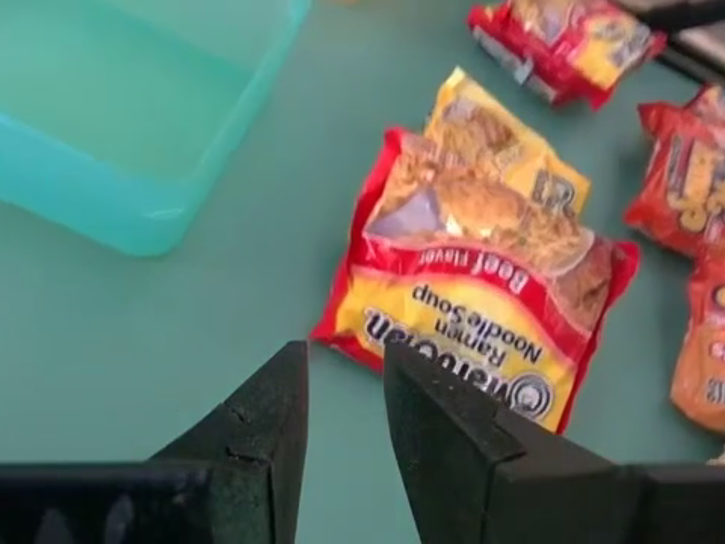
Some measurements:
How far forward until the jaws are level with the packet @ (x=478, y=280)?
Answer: 114 millimeters
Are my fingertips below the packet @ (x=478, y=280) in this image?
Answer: yes
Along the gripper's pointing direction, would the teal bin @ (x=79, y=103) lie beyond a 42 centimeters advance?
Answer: no
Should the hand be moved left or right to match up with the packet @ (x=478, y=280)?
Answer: right
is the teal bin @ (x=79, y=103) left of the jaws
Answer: yes
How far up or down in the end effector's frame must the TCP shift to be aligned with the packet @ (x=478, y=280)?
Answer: down 23 millimeters
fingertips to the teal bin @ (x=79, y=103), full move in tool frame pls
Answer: left 133 millimeters / up 54 millimeters / forward 184 millimeters
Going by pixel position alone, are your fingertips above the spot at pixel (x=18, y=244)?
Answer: no
